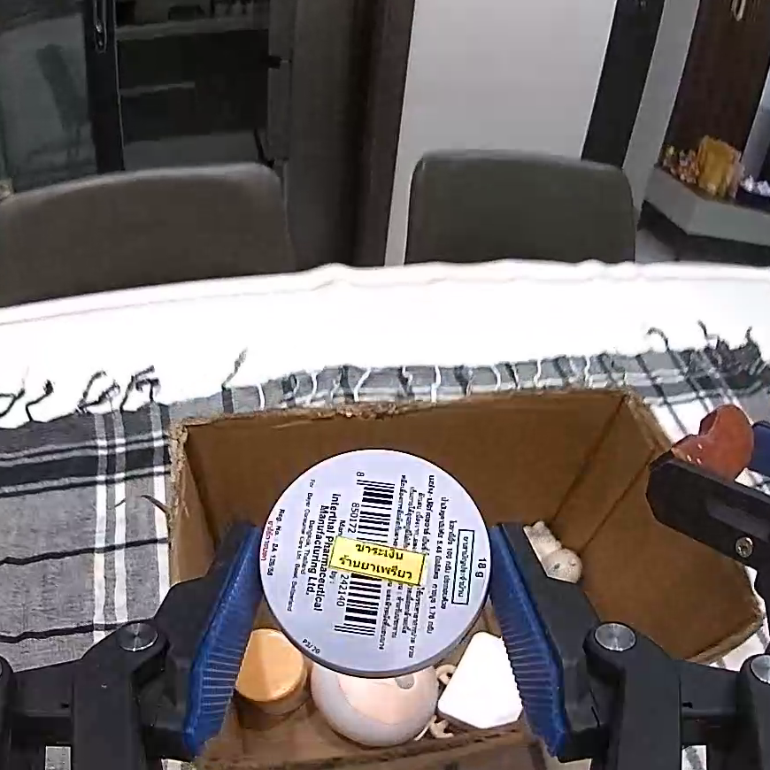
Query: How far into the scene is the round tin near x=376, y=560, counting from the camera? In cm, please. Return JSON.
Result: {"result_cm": 10.8}
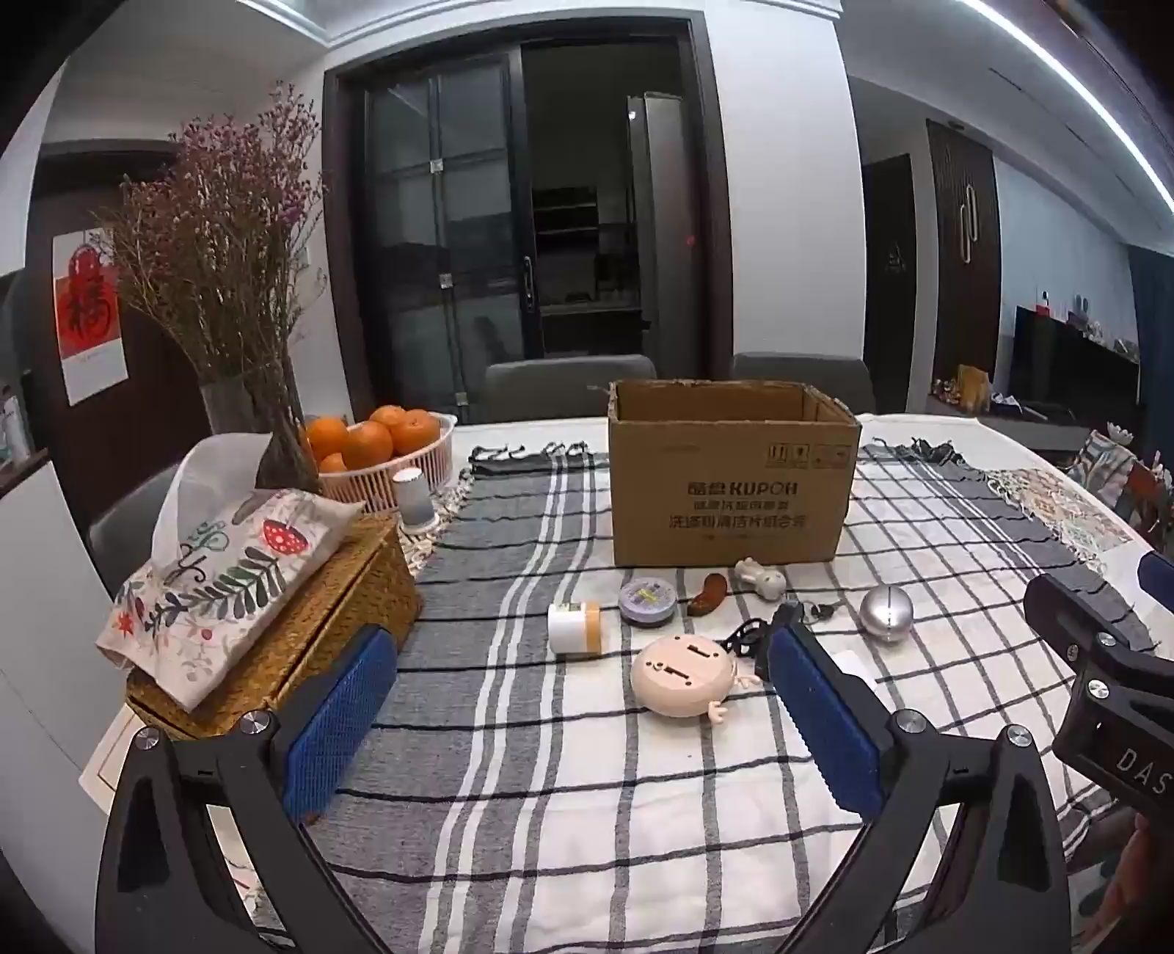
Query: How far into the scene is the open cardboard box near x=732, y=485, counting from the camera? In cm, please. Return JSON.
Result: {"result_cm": 38.0}
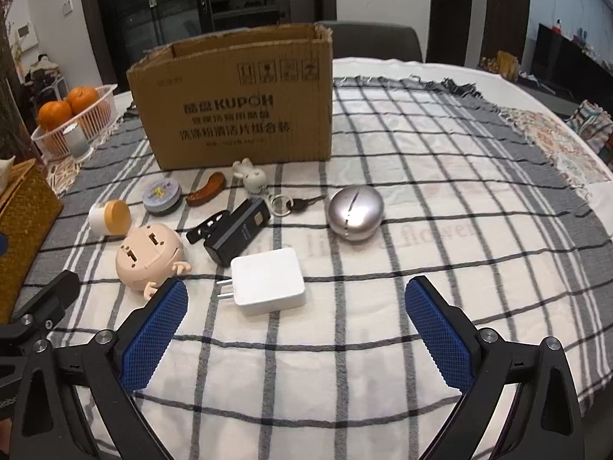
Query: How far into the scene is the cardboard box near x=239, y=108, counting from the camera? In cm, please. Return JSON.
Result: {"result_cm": 27.1}
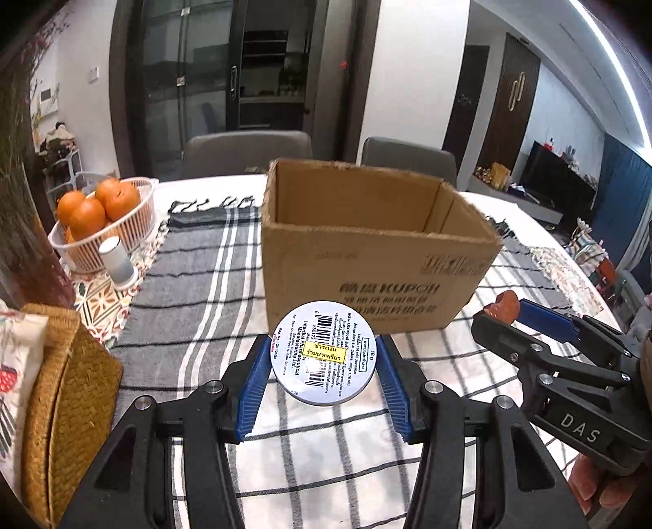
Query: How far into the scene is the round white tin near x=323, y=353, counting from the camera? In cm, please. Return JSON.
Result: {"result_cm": 10.8}
